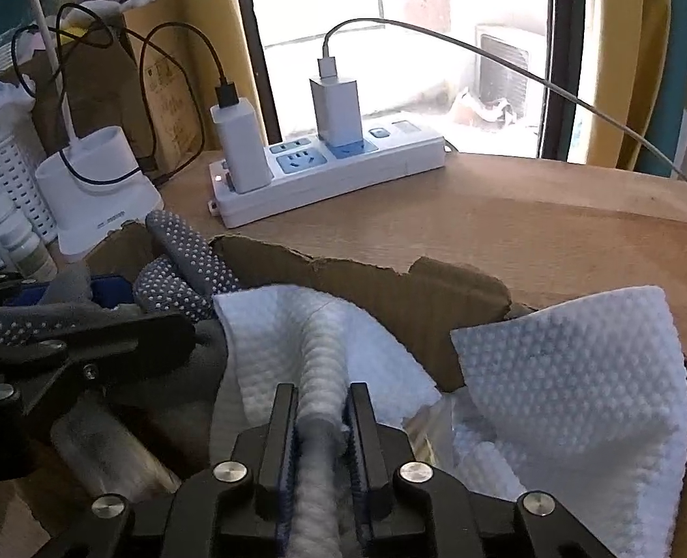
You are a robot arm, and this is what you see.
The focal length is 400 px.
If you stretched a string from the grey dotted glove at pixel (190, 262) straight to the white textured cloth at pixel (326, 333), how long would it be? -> about 6.9 cm
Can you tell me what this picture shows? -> A black gripper holds a twisted piece of white cloth over a torn cardboard box, with a power strip on a wooden table by a window behind it.
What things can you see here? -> I can see a black gripper, white textured cloths, a grey dotted glove, a torn cardboard box, a white power strip with two chargers, cables, a white device, a wooden table, a window and yellow curtains.
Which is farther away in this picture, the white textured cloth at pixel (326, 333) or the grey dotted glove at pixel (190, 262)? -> the grey dotted glove
